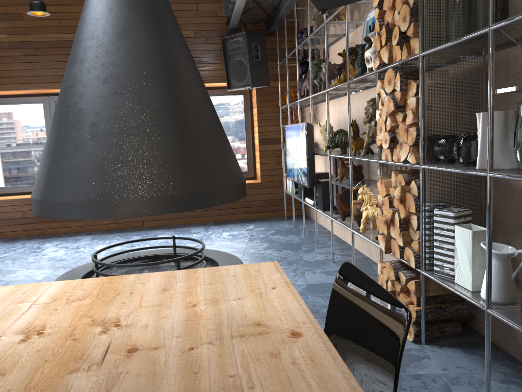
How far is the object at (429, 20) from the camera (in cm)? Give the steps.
Opposite edges: (397, 24), (445, 24)
Real span ≈ 25.6 cm
Span in pixels = 445 - 397 = 48 px
Focal length ≈ 450 px
Depth = focal length · real span / span in pixels = 450 · 25.6 / 48 = 240.0 cm
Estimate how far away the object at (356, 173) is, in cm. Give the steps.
Opposite edges: (338, 176), (364, 176)
Real span ≈ 23.1 cm
Span in pixels = 364 - 338 = 26 px
Depth = focal length · real span / span in pixels = 450 · 23.1 / 26 = 399.8 cm
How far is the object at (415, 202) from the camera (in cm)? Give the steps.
Opposite edges: (405, 193), (445, 205)
Real span ≈ 23.5 cm
Span in pixels = √((445 - 405)² + (205 - 193)²) = 42 px
Depth = focal length · real span / span in pixels = 450 · 23.5 / 42 = 251.8 cm
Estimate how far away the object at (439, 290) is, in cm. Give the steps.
Opposite edges: (414, 303), (463, 298)
Real span ≈ 28.4 cm
Span in pixels = √((463 - 414)² + (303 - 298)²) = 49 px
Depth = focal length · real span / span in pixels = 450 · 28.4 / 49 = 260.8 cm
